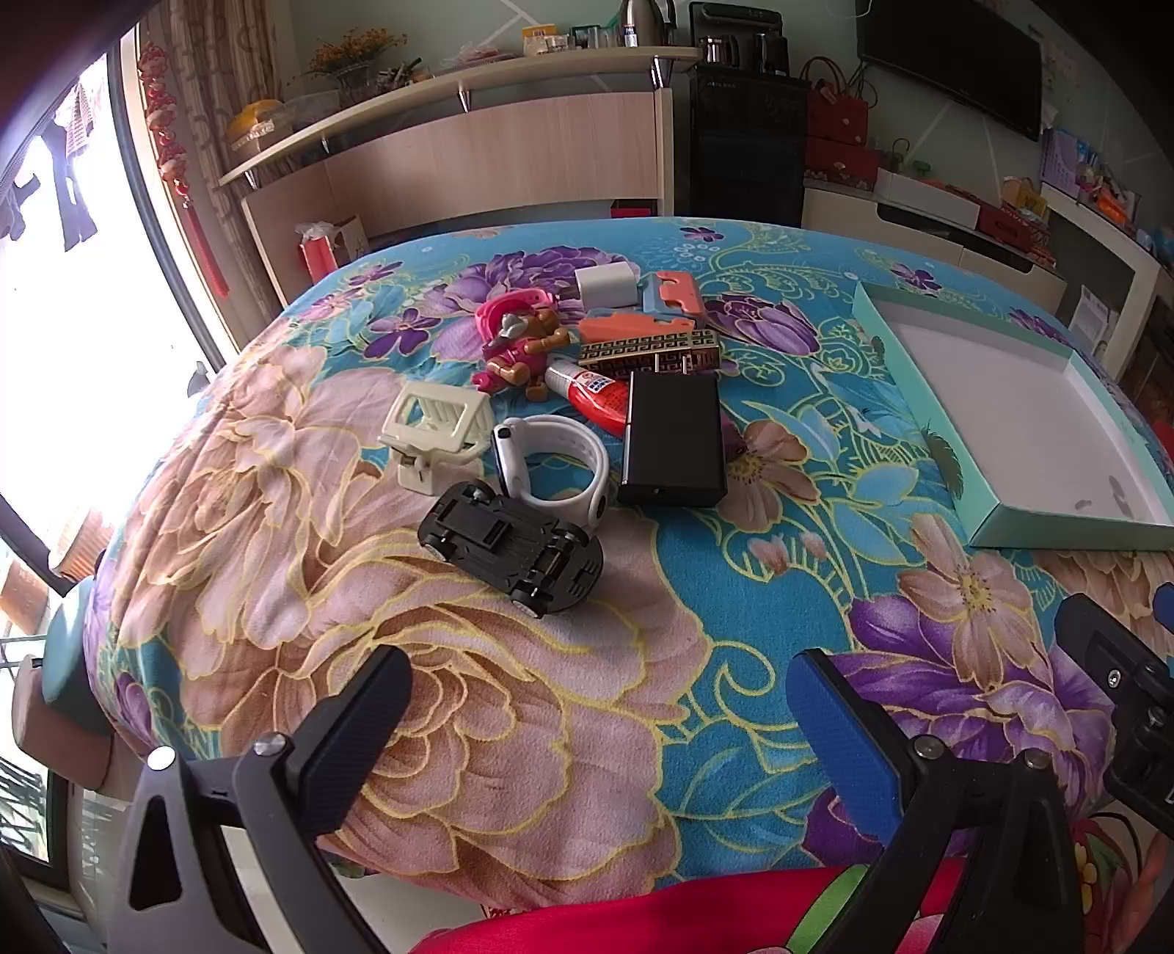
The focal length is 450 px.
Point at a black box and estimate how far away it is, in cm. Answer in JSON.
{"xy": [674, 459], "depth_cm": 17.1}
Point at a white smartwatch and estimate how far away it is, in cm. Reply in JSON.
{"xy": [519, 439], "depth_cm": 19.0}
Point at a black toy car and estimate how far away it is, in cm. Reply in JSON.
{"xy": [536, 558], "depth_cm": 15.9}
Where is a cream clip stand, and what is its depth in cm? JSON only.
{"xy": [438, 412], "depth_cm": 21.7}
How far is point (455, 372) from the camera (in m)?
0.268
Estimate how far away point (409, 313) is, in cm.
33.5
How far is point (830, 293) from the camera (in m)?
0.322
